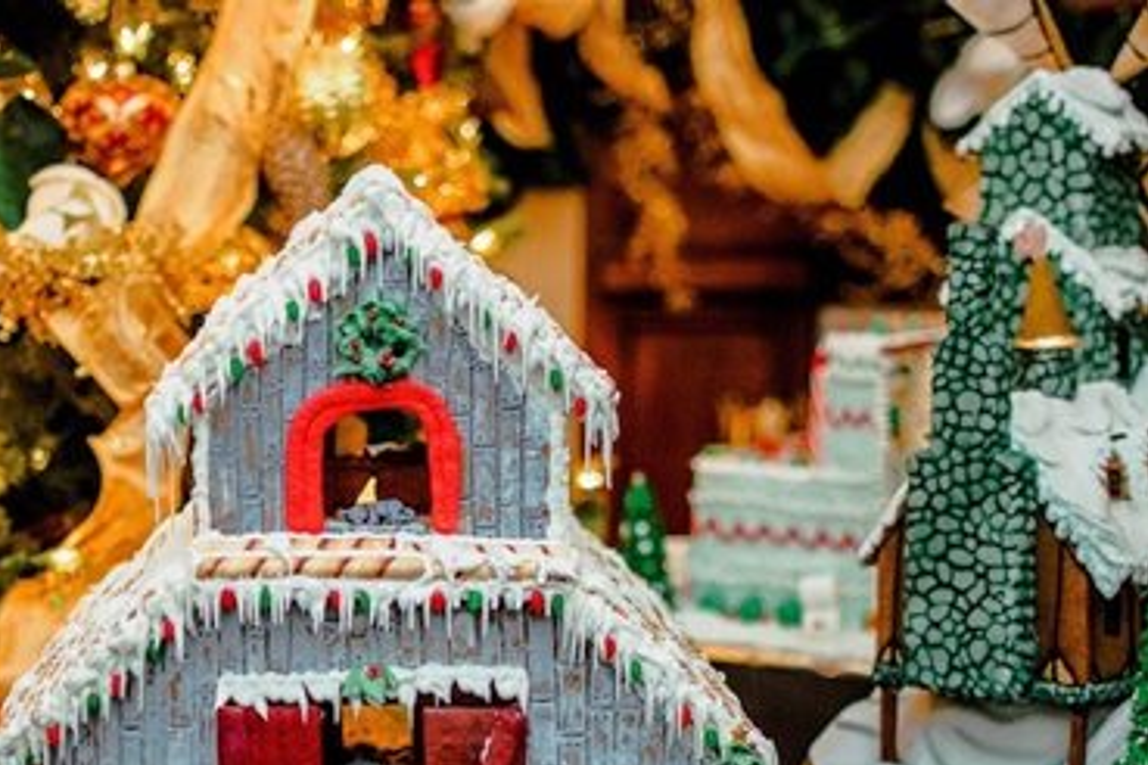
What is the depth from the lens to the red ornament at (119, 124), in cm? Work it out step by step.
Edges: (58, 107), (179, 107)
True span parallel to the image plane: about 17.8 cm
Apparent span = 179 - 58 = 121 px
Focal length: about 2010 px
Depth = focal length * true span / apparent span = 2010 * 17.8 / 121 = 295.7 cm
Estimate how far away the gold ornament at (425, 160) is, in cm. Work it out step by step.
Edges: (443, 84), (444, 222)
True span parallel to the image plane: about 22.0 cm
Apparent span = sqrt((444 - 443)^2 + (222 - 84)^2) = 138 px
Depth = focal length * true span / apparent span = 2010 * 22.0 / 138 = 320.4 cm
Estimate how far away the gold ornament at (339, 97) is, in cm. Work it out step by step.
Edges: (346, 36), (346, 158)
True span parallel to the image plane: about 18.7 cm
Apparent span = 158 - 36 = 122 px
Depth = focal length * true span / apparent span = 2010 * 18.7 / 122 = 308.1 cm
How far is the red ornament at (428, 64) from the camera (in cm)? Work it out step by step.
Edges: (426, 41), (425, 89)
True span parallel to the image plane: about 8.4 cm
Apparent span = sqrt((426 - 425)^2 + (89 - 41)^2) = 48 px
Depth = focal length * true span / apparent span = 2010 * 8.4 / 48 = 351.8 cm
